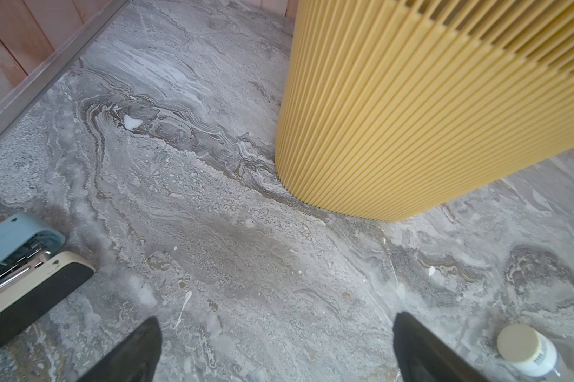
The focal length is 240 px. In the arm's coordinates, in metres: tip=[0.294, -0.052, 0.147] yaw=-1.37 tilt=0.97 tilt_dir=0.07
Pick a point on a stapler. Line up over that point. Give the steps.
Stapler: at (11, 276)
Spot straight below the gripper: (245, 329)
Gap right in the picture ≈ -0.178 m
Gap up in the picture ≈ 0.033 m
Picture right, in the arm's axes = (cos(yaw), sin(yaw)) = (cos(-1.37), sin(-1.37)) = (0.199, -0.980)
Picture up, in the arm's axes = (-sin(yaw), cos(yaw)) = (0.980, 0.199)
Move = gap right * picture right + gap up * picture up = -0.178 * (0.199, -0.980) + 0.033 * (0.980, 0.199) = (-0.003, 0.181) m
New position = tip + move = (0.294, -0.052) + (-0.003, 0.181) = (0.291, 0.129) m
Distance to move = sqrt((-0.003)^2 + 0.181^2) = 0.181 m
Lined up to begin with (within 0.02 m)? 0.181 >= 0.02, so no
